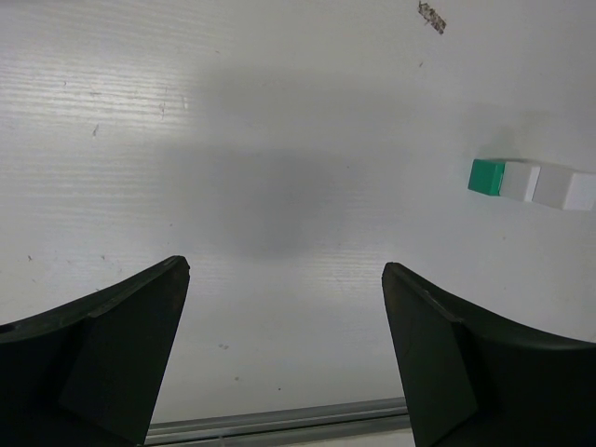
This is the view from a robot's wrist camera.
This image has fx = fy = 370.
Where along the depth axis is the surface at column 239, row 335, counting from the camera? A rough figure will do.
34 cm
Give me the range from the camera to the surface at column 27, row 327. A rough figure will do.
8 cm
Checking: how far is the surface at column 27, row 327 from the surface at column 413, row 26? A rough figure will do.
32 cm
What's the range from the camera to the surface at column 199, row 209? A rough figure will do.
30 cm
